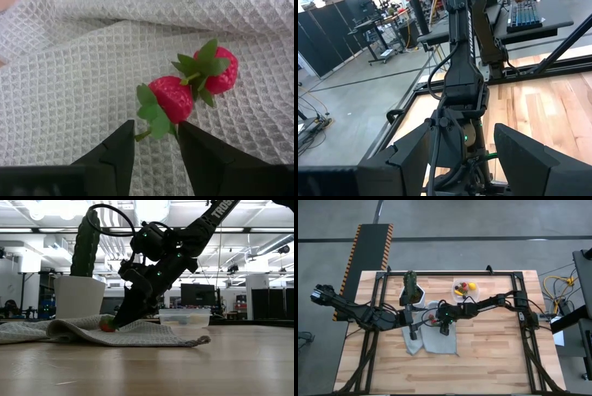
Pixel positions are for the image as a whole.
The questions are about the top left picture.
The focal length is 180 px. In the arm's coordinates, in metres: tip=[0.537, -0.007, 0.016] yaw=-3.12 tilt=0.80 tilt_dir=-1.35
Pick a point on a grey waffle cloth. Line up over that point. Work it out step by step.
Grey waffle cloth: at (53, 82)
Spot straight below the gripper: (160, 127)
Offset right in the picture ~ -0.086 m
Offset up in the picture ~ 0.041 m
Picture right, in the arm's axes = (cos(yaw), sin(yaw)) = (cos(-3.12), sin(-3.12)) = (-1.000, -0.022)
Picture up, in the arm's axes = (-sin(yaw), cos(yaw)) = (0.022, -1.000)
Move = offset right * picture right + offset up * picture up = -0.086 * (-1.000, -0.022) + 0.041 * (0.022, -1.000) = (0.087, -0.039) m
Target = tip + move = (0.537, -0.007) + (0.087, -0.039) = (0.624, -0.046) m
Length of the move = sqrt(0.087**2 + (-0.039)**2) = 0.095 m
Already lined up (within 0.02 m)? 0.095 >= 0.02, so no
